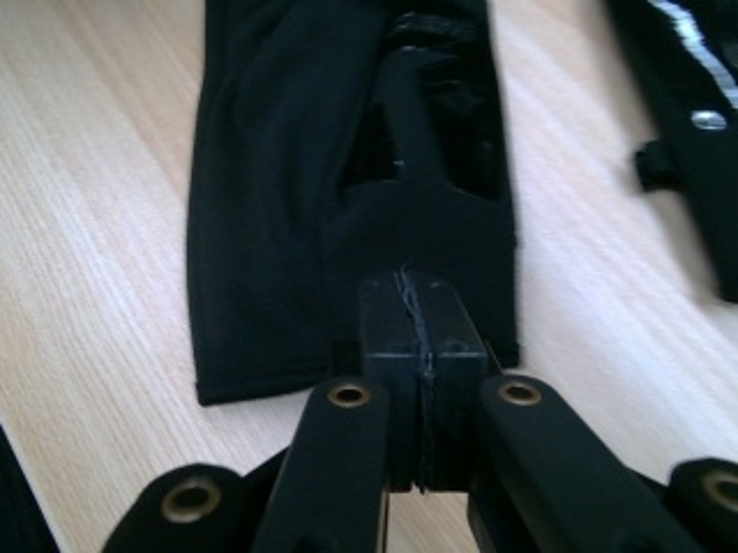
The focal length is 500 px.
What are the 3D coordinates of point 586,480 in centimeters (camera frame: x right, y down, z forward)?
(2.3, 2.2, 5.4)

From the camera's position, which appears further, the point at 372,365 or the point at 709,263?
the point at 709,263

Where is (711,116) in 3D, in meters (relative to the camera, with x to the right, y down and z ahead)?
(0.098, -0.046, 0.144)

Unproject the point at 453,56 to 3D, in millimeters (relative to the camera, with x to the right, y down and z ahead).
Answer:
(27, -70, 160)

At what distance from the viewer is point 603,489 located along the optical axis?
53mm

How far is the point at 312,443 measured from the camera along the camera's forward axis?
6.0cm

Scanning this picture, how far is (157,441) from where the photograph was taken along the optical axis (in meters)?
0.144

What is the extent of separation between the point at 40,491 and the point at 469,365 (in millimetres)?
138

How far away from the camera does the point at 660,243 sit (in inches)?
5.93

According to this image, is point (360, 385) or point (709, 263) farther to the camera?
point (709, 263)

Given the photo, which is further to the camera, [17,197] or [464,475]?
[17,197]

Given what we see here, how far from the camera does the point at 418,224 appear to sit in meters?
0.140

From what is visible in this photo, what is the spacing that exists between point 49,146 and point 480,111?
147 mm

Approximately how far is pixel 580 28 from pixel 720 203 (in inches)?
3.00

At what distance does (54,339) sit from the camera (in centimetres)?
15.4

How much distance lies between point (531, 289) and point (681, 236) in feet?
0.158

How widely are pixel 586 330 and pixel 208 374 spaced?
0.359ft

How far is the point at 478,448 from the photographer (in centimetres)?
7.6

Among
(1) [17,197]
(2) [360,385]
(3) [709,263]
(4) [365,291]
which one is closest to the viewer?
(2) [360,385]

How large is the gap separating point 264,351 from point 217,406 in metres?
0.024

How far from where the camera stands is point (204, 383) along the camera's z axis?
0.143 meters

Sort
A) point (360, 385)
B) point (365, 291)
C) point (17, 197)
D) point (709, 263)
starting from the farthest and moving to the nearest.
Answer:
point (17, 197), point (709, 263), point (365, 291), point (360, 385)

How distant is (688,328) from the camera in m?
0.144
